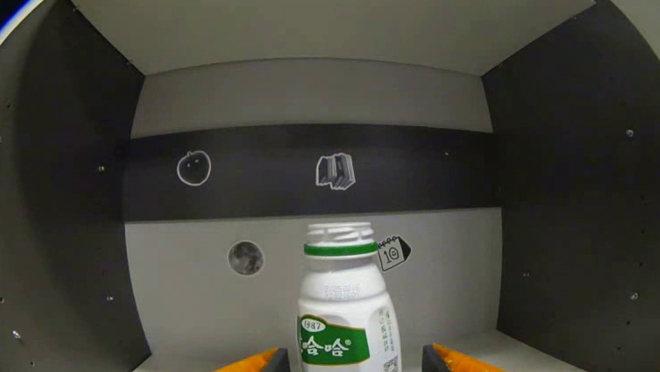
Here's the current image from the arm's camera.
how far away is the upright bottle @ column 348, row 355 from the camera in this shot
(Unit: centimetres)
Roughly 11 centimetres from the viewpoint.
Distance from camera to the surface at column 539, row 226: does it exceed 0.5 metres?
no
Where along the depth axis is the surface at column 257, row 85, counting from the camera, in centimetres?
33 centimetres, roughly.
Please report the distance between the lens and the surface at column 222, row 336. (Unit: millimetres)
286 millimetres from the camera.
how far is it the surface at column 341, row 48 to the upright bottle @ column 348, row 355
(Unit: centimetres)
roughly 36 centimetres
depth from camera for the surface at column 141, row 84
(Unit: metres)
0.32 metres.
